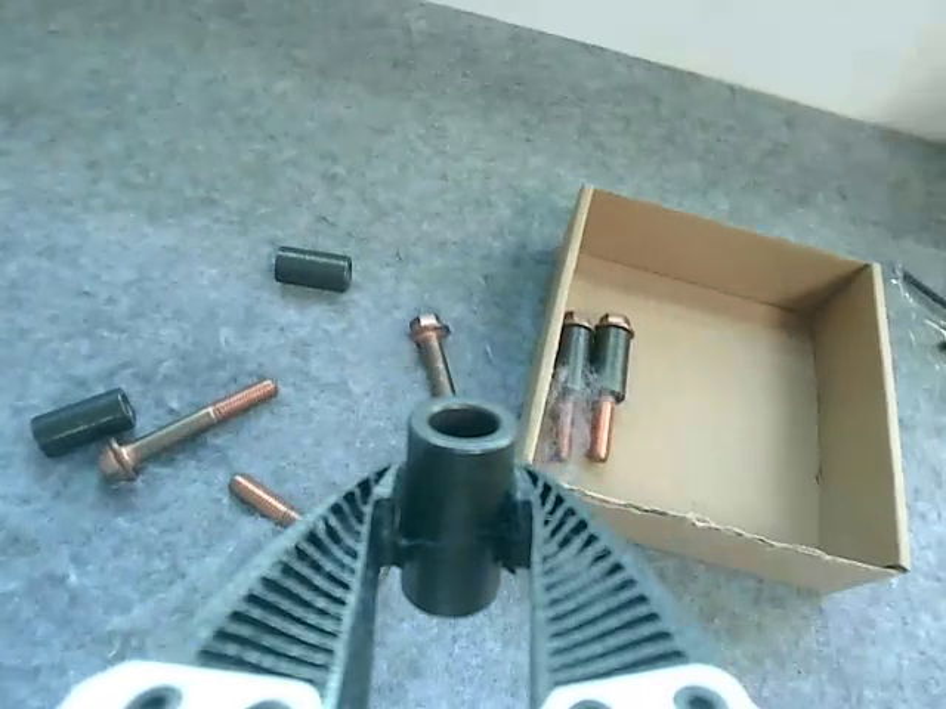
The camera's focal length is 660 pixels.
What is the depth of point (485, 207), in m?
0.376
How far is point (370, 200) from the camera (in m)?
0.366
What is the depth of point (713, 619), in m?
0.283
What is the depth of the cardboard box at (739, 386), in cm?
32.2
